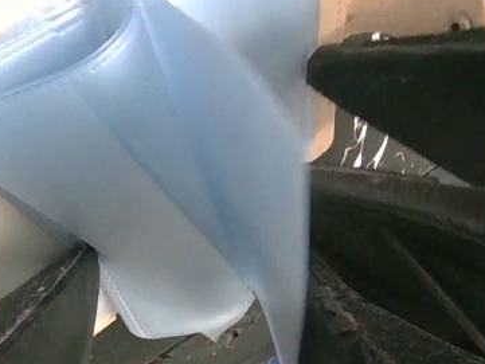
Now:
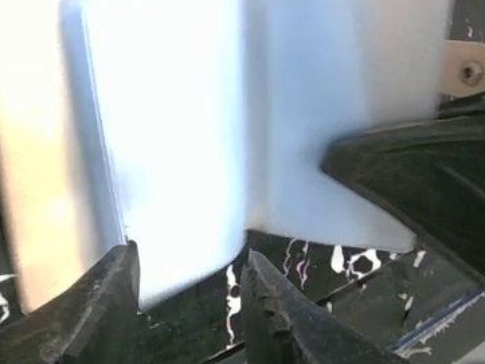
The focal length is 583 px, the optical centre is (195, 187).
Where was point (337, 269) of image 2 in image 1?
hidden
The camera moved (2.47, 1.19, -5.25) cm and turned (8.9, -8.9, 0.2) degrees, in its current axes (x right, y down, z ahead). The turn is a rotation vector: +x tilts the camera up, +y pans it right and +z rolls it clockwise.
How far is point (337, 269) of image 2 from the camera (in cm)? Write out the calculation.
In image 1: hidden, so can't triangulate
Depth by eye ~ 28.8 cm
